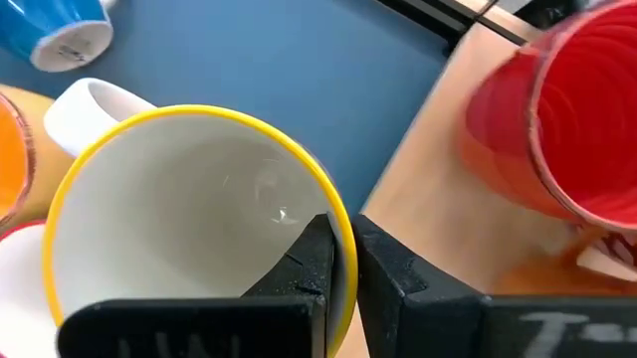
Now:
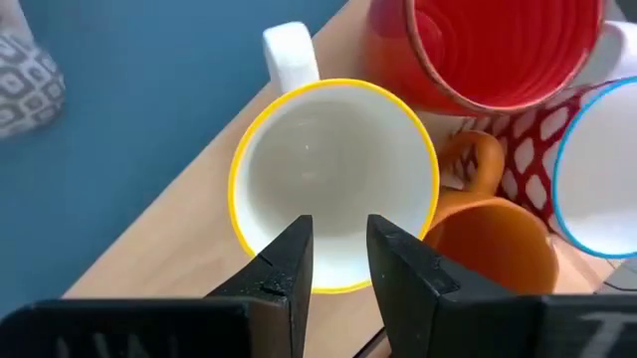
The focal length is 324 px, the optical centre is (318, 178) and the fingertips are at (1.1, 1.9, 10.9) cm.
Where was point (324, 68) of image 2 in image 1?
[416, 174]
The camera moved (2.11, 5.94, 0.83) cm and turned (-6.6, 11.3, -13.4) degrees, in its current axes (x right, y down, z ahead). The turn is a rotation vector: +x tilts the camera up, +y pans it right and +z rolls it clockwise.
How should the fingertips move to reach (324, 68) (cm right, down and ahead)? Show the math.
Match in image 1: (416, 174)
Lens distortion: small
Corrected for the turn = (416, 174) rotated by (6.6, -11.3, 13.4) degrees = (353, 152)
Shift in y = 152 - 68 = 84 px
Pixels from centre = 152 - 178 = -26 px
Depth = (focal length * move down - pixels from centre * move ahead) / shift = (324 * 5.94 - (-26) * 0.83) / 84 = (1924.56 - (-21.58)) / 84 = 1946.14 / 84 = 23.2 cm
Right of the camera = (x - centre x) * depth / focal length = (324 - 318) * 23.2 / 324 = 0.4 cm
Down from the camera = (y - centre y) * depth / focal length = (68 - 178) * 23.2 / 324 = -7.9 cm
From the fingertips = (right, down, depth) - fingertips = (0.4, -7.9, 23.2) - (1.1, 1.9, 10.9) = (-0.7, -9.8, 12.3) cm
Between the fingers? no
